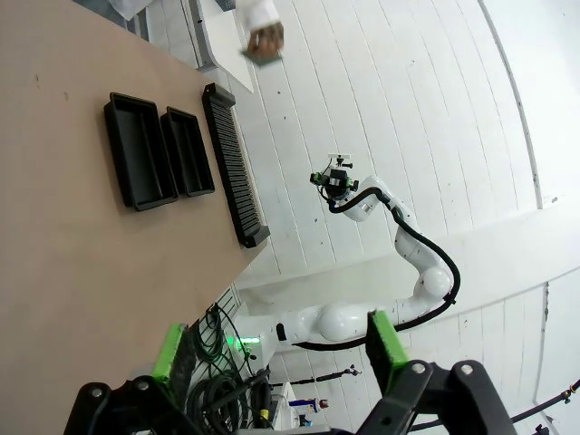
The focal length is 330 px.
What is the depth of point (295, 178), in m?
2.07
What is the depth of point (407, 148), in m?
1.93
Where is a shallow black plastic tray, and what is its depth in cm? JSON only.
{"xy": [136, 138], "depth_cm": 51.5}
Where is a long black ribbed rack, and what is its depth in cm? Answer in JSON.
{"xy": [218, 100], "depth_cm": 90.8}
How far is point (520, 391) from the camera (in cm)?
195.4
